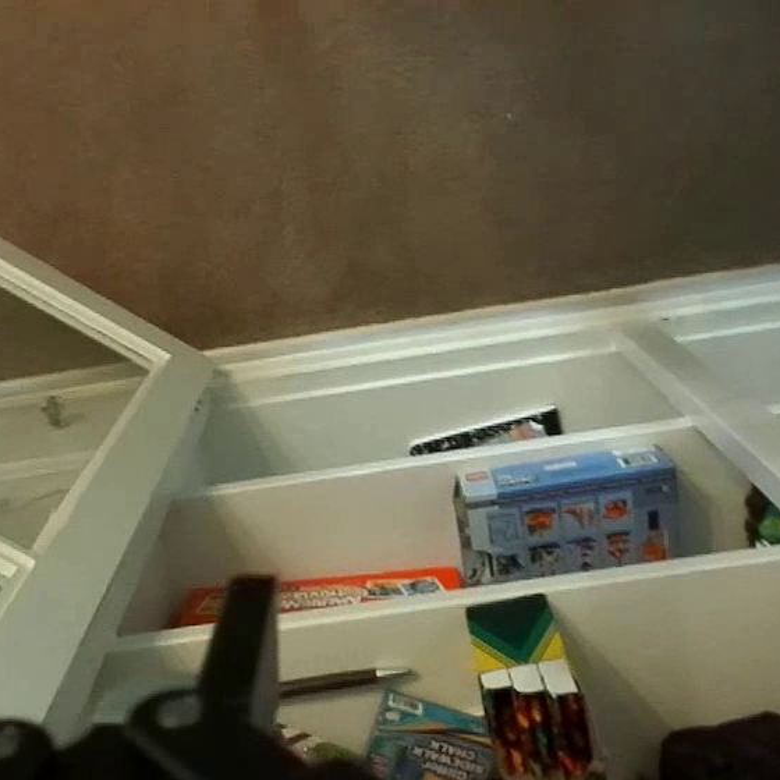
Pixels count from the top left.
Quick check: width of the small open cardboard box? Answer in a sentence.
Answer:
That'd be about 2.4 in.
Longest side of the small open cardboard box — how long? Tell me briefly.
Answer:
About 4.8 in, I think.
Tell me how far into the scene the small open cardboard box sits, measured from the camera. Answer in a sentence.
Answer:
The camera is 25.7 in from the small open cardboard box.
